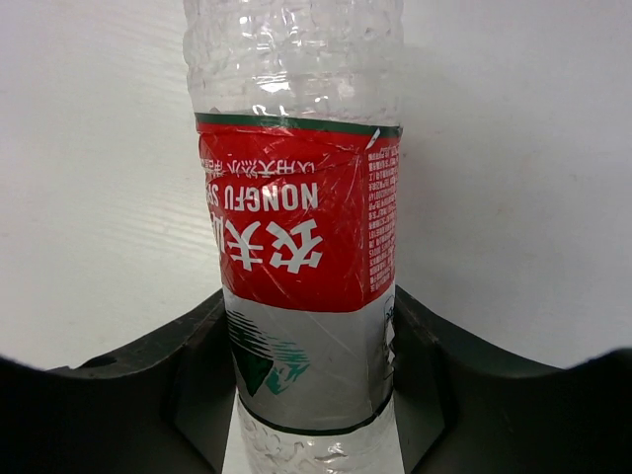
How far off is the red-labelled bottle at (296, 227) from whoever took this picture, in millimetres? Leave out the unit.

92

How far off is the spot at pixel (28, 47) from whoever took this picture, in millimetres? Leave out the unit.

190

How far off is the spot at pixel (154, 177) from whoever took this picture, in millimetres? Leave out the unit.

197

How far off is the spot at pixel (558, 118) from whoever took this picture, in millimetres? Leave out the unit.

170

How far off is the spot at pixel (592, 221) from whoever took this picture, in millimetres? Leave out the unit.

177

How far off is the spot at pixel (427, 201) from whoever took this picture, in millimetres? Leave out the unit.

184

